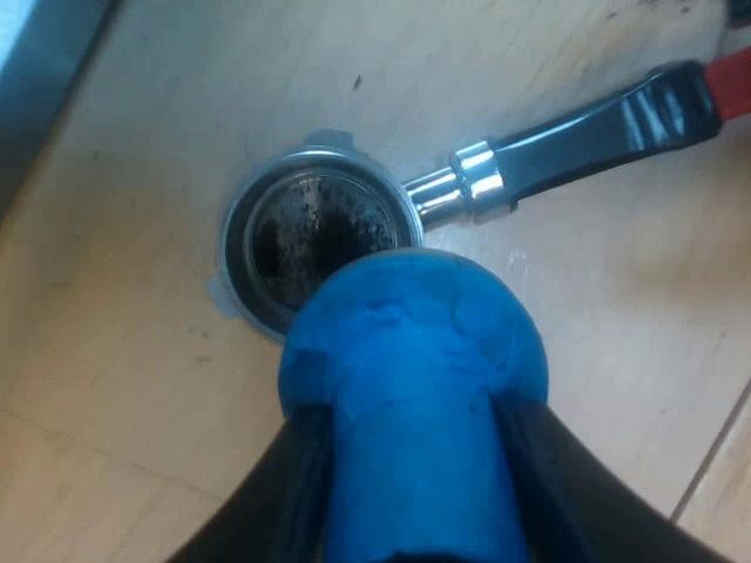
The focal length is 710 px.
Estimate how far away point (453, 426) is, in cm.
9.7
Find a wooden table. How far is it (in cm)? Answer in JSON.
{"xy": [141, 387], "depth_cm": 24.0}
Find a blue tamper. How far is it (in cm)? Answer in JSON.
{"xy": [411, 352], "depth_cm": 11.1}
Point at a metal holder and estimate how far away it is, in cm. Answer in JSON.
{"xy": [317, 241], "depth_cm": 22.2}
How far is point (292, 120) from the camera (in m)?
0.240
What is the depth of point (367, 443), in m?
0.095
